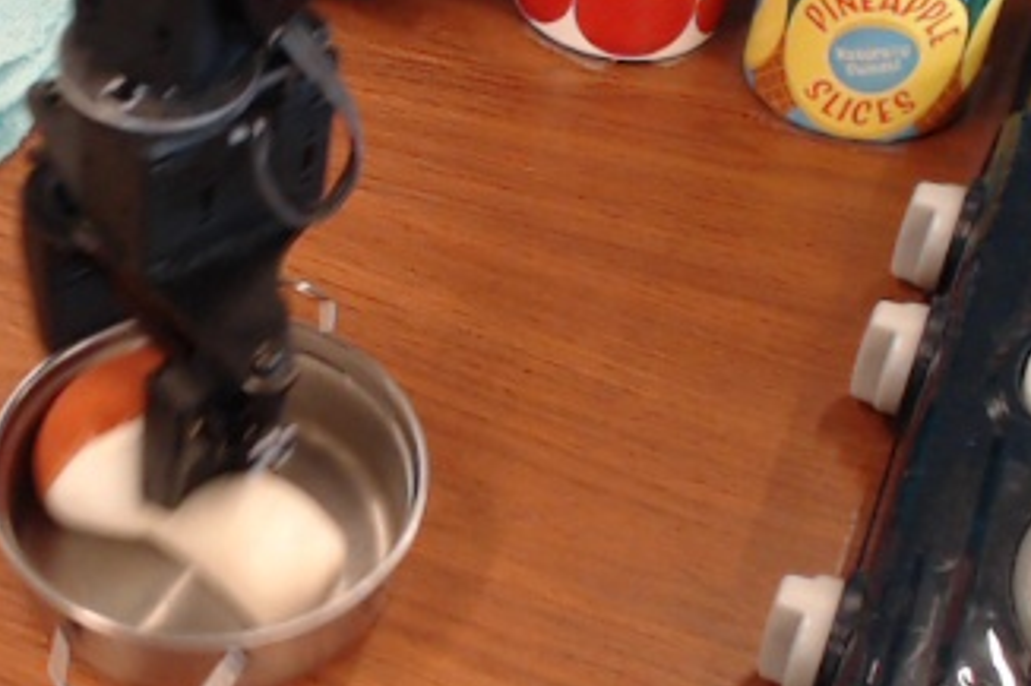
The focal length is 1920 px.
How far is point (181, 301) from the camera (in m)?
0.394
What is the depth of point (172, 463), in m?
0.415
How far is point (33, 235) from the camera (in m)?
0.438
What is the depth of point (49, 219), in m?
0.433
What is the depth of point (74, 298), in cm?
45.3
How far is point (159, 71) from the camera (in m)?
0.365
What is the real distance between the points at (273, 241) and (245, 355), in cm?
3.4
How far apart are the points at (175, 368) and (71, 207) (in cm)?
5.7
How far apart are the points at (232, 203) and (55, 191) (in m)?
0.054
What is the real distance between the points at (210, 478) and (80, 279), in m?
0.056
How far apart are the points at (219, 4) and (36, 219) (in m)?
0.092
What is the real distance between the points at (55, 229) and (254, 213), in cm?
5.3
